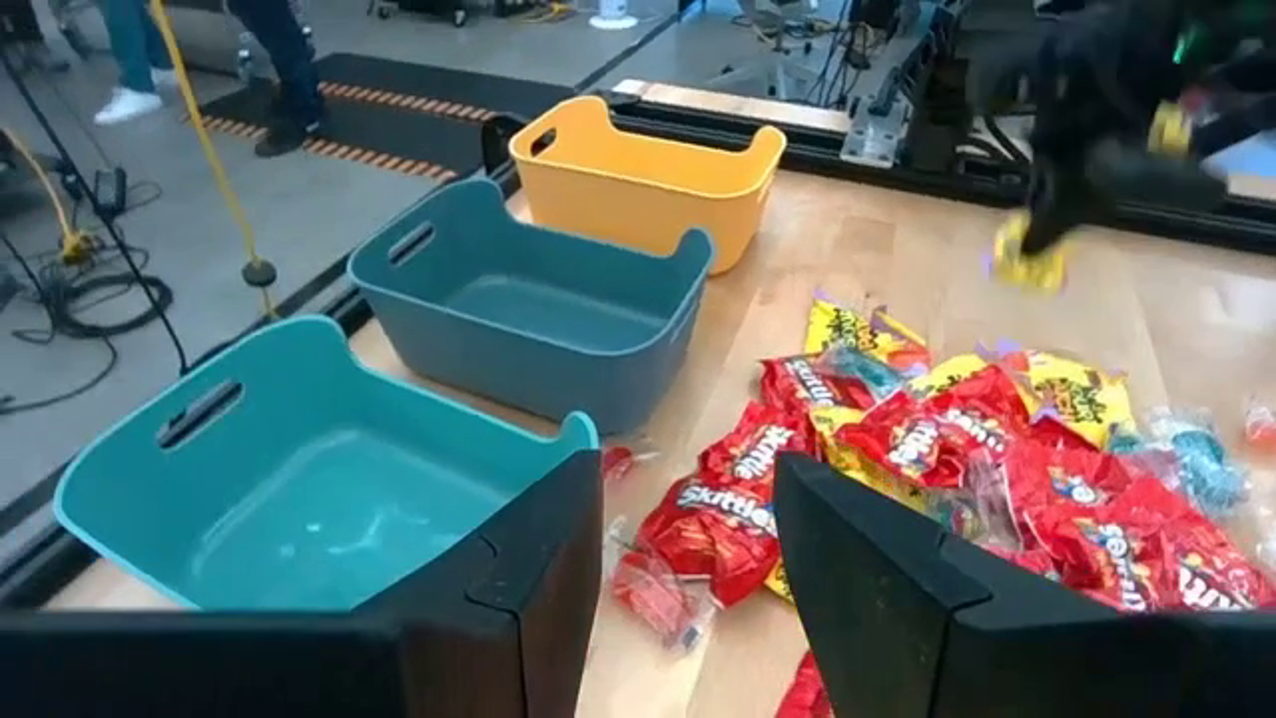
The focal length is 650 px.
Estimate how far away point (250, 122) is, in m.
2.752
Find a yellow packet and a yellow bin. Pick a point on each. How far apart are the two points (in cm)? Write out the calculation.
Yellow packet: pixel (840, 326), depth ≈ 44.9 cm
Yellow bin: pixel (623, 188), depth ≈ 47.1 cm
Gap in the image plane ≈ 18.2 cm
Depth gap = 47.1 - 44.9 = 2.2 cm
Distance = √(gap in the image plane² + depth gap²) = √(18.2² + 2.2²) = 18.3 cm
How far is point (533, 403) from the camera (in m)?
0.386
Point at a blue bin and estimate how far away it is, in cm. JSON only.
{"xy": [533, 316], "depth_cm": 47.1}
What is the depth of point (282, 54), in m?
2.532
